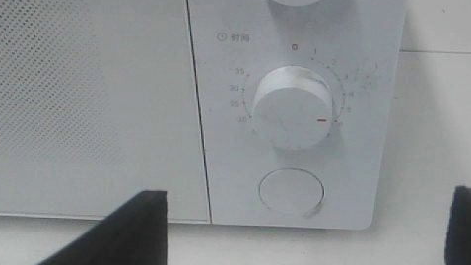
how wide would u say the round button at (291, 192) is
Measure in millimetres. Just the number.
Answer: 35
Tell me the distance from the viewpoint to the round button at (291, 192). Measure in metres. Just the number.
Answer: 0.267
